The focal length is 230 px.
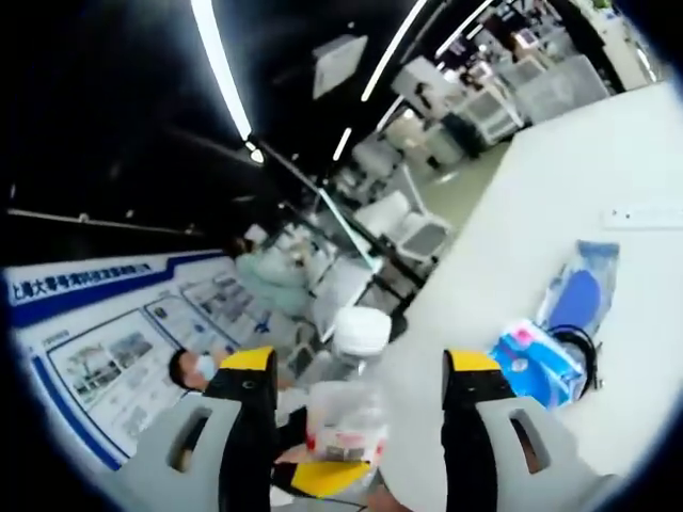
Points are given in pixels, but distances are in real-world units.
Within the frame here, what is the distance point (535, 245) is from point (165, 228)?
13.420 feet

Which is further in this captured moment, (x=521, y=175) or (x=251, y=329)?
(x=251, y=329)

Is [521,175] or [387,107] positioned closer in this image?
[521,175]

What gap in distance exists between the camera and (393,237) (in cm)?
191.1

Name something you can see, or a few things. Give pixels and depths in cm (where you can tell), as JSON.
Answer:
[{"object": "blue tissue pack", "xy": [539, 361]}, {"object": "table", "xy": [502, 245], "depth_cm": 45.0}, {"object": "bottle", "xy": [350, 411]}, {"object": "black cable", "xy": [580, 344]}, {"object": "white strip", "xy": [646, 217]}, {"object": "blue pouch", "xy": [583, 293]}]

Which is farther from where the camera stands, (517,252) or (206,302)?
(206,302)

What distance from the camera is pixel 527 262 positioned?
13.72 inches

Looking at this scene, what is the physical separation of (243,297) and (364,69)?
4.552 metres

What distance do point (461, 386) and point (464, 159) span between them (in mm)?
4384

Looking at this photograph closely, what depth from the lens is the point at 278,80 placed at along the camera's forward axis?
2.182 m

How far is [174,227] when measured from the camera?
288.1 centimetres

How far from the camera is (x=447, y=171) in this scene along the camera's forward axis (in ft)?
13.270

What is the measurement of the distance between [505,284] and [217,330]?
2784mm

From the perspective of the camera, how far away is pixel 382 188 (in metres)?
4.793

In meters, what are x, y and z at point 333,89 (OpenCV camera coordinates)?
(-0.343, -2.624, 3.016)

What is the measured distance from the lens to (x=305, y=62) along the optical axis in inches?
84.96

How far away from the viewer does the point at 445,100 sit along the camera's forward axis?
2.640 m

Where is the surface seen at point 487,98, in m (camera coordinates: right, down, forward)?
(1.374, -1.563, 1.651)
